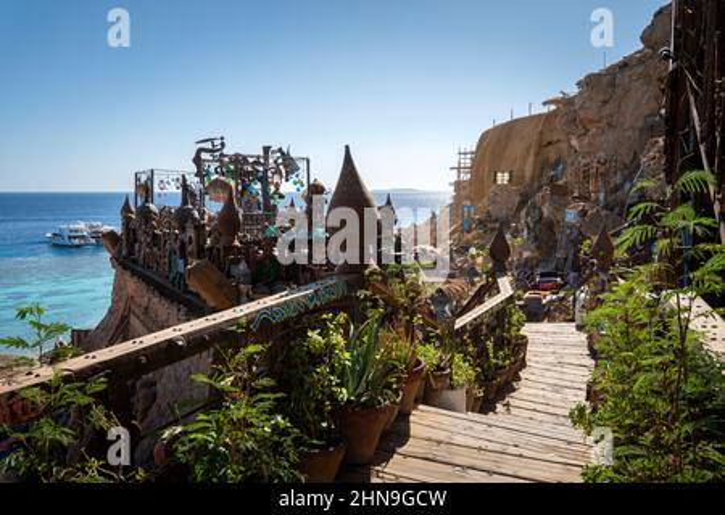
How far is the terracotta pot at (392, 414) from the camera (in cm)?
377.7
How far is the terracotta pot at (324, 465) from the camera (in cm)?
297.5
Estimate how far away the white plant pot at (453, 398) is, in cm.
550.8
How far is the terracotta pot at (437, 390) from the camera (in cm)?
537.9
